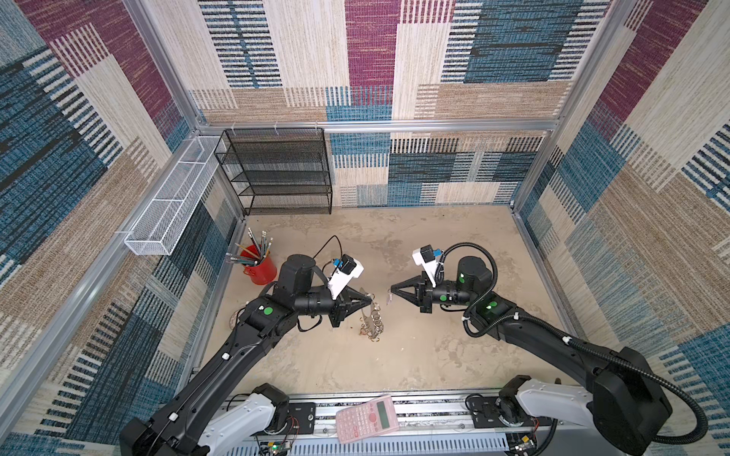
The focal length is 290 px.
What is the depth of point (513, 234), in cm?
114.3
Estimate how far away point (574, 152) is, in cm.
91.6
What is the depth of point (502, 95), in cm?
90.5
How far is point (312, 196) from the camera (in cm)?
121.2
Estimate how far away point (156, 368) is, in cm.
77.5
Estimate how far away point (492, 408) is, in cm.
75.3
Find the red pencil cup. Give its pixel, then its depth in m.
(261, 270), 0.938 m
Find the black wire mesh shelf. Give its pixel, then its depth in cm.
(286, 171), 111.5 cm
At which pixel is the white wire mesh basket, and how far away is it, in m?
(154, 231), 0.713 m
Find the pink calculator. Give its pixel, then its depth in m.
(377, 417), 0.739 m
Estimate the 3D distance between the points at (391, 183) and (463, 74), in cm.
46.0
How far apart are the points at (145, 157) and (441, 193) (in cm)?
101.5
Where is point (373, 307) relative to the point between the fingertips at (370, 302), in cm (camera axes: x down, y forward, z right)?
1.1, -1.0, 0.7
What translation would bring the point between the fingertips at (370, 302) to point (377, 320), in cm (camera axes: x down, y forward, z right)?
4.3, -0.2, 1.6
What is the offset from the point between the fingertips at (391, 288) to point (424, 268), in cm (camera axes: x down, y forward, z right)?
-5.8, -5.6, 7.0
